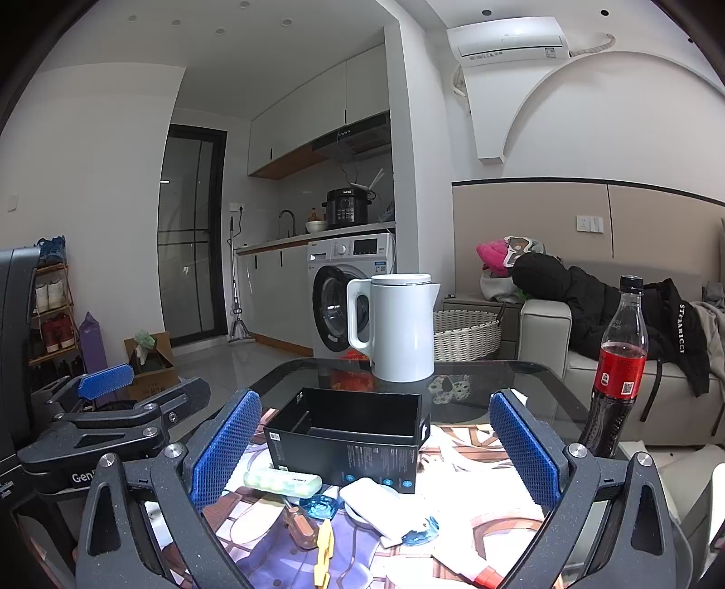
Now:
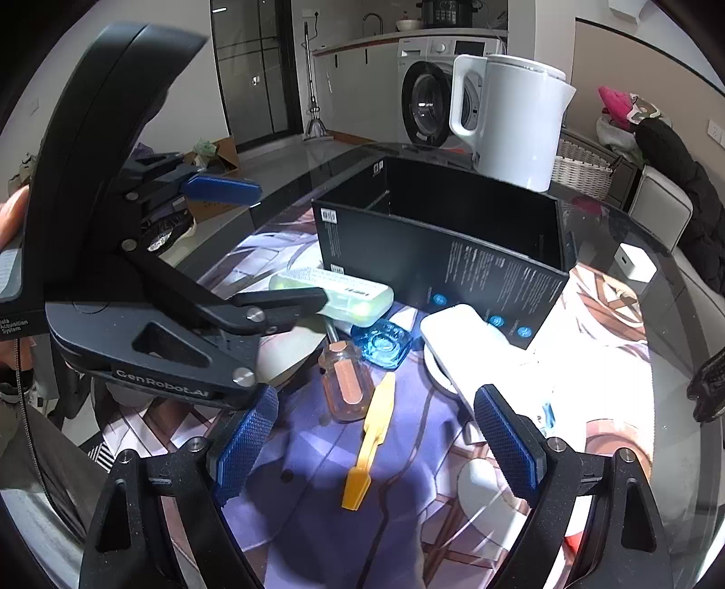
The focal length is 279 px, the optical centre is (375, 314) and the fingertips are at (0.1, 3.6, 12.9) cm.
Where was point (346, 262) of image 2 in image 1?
[289, 463]
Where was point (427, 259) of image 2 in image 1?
[337, 457]
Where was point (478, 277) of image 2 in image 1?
[367, 460]
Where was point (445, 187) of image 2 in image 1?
[345, 405]
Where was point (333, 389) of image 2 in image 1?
[296, 531]
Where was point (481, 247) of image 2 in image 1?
[363, 444]
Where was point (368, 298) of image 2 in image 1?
[306, 482]
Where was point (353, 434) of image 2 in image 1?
[313, 555]
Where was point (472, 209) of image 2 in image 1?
[364, 415]
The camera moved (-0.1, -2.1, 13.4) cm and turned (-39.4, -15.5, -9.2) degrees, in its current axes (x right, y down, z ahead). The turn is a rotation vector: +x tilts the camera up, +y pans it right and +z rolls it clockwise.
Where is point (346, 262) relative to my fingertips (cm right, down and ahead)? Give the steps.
In image 1: (289, 463)
Lens distortion: too large to triangulate
Depth ≈ 21.0 cm
Right of the camera = (x - centre x) · depth / focal length = (346 - 375) · 21.0 / 279 = -2.2 cm
Down from the camera = (y - centre y) · depth / focal length = (262 - 314) · 21.0 / 279 = -3.9 cm
From the fingertips = (right, down, depth) - fingertips = (-2.2, -3.9, 21.0) - (0.1, 3.6, 12.9) = (-2.3, -7.5, 8.1) cm
Between the fingers? no
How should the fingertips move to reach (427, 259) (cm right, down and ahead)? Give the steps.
In image 1: (337, 457)
Lens distortion: too large to triangulate
Depth ≈ 17.1 cm
Right of the camera = (x - centre x) · depth / focal length = (427 - 375) · 17.1 / 279 = 3.2 cm
Down from the camera = (y - centre y) · depth / focal length = (259 - 314) · 17.1 / 279 = -3.4 cm
From the fingertips = (right, down, depth) - fingertips = (3.2, -3.4, 17.1) - (0.1, 3.6, 12.9) = (3.1, -7.0, 4.2) cm
Between the fingers? no
